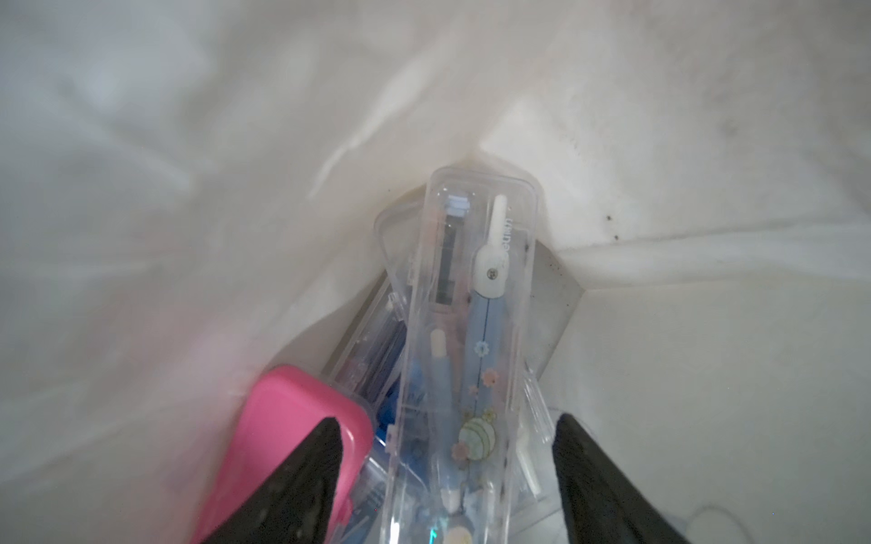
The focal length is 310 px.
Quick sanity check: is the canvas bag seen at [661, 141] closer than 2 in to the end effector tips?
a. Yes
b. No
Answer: b
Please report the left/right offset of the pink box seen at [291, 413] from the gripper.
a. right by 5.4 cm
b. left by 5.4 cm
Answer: b
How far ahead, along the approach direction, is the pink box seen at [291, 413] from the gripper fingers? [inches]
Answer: 0.5 in
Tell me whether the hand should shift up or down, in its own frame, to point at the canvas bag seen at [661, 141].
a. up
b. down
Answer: a
